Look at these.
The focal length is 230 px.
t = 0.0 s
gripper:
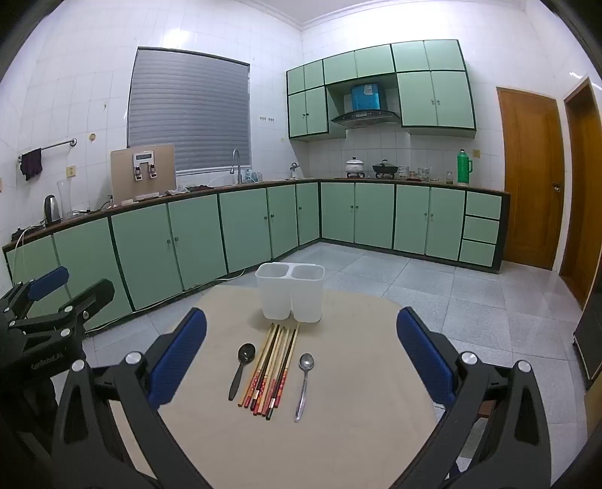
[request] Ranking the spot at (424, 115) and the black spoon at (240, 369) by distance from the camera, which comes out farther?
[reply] spot at (424, 115)
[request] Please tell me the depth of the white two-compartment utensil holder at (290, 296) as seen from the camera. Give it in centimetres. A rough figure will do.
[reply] 51
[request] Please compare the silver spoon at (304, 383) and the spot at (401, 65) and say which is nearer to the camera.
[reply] silver spoon at (304, 383)
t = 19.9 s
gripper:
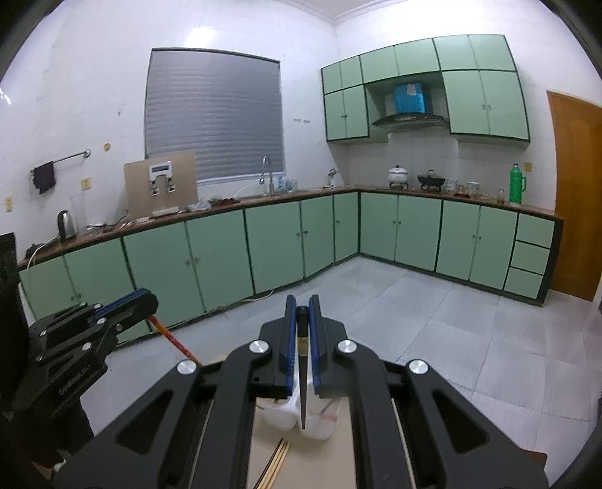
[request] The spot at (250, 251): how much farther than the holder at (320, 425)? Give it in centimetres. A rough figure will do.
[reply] 139
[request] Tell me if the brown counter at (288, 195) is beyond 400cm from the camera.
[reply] No
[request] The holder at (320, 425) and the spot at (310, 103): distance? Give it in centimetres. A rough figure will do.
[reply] 289
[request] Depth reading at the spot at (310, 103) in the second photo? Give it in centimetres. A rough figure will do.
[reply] 237
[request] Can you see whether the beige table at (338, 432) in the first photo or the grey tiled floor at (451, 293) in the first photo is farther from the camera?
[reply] grey tiled floor
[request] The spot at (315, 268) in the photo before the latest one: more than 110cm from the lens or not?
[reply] No
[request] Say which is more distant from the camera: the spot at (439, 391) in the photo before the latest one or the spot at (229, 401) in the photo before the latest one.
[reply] spot at (229, 401) in the photo before the latest one
